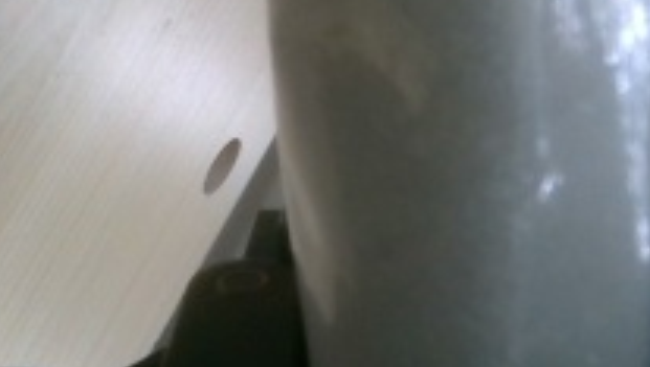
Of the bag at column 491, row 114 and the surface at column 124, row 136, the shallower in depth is the bag at column 491, row 114.
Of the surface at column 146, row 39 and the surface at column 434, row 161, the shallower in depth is the surface at column 434, row 161.
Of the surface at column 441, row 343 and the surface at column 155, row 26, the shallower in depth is the surface at column 441, row 343.
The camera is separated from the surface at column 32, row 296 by 377 mm.
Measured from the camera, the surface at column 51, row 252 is 370 mm away.
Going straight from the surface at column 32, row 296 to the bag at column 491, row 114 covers 367 mm.
